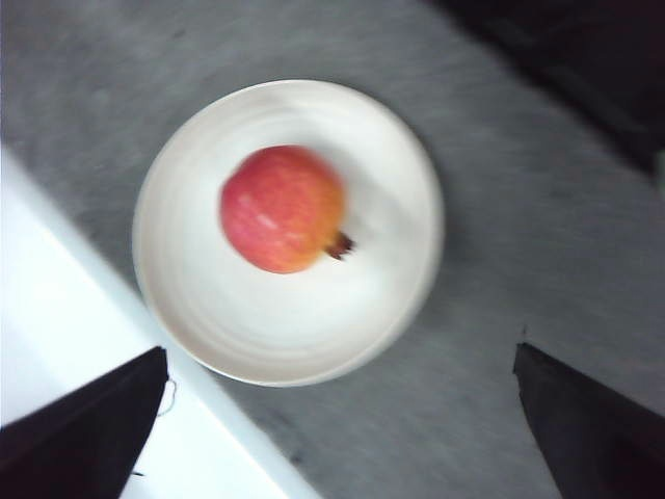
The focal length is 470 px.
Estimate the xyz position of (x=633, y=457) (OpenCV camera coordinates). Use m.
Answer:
(0.047, 0.034, 0.076)

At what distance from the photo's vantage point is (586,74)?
1.018 ft

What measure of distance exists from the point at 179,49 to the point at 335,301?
0.221 m

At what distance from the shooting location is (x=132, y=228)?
0.348m

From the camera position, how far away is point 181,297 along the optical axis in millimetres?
325

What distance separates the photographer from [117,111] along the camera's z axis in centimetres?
35.6

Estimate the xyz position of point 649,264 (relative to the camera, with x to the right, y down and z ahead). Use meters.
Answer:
(0.200, 0.011, 0.307)

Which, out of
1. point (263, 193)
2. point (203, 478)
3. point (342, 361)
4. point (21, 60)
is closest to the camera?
point (263, 193)

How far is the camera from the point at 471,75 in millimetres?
327

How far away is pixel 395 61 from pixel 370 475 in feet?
0.939

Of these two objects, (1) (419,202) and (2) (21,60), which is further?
(2) (21,60)

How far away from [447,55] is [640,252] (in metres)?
0.184

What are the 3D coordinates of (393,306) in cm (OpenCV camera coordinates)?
(3.4, 3.8, 30.7)

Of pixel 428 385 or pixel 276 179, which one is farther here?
pixel 428 385

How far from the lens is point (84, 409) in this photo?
88mm

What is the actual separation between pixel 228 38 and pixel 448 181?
7.60 inches

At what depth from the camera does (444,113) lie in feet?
1.078

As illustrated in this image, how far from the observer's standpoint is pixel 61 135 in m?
0.360

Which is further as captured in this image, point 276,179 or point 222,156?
point 222,156

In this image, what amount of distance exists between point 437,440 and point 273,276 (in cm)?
15.7

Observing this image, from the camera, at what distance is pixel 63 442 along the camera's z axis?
80mm

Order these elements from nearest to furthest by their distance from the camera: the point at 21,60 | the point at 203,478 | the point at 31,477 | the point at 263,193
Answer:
the point at 31,477
the point at 263,193
the point at 203,478
the point at 21,60

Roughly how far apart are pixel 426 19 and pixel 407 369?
0.803 feet
